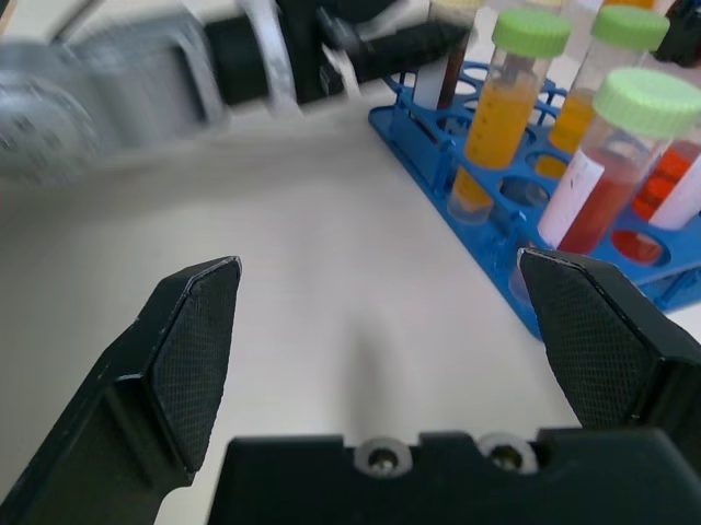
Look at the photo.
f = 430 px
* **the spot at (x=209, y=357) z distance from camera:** 8.2 centimetres.
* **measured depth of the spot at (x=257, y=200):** 26.8 centimetres.
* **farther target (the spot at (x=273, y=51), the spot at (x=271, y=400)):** The spot at (x=273, y=51).
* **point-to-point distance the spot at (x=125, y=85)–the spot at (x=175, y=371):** 17.3 centimetres.
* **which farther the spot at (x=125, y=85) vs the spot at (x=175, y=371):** The spot at (x=125, y=85).
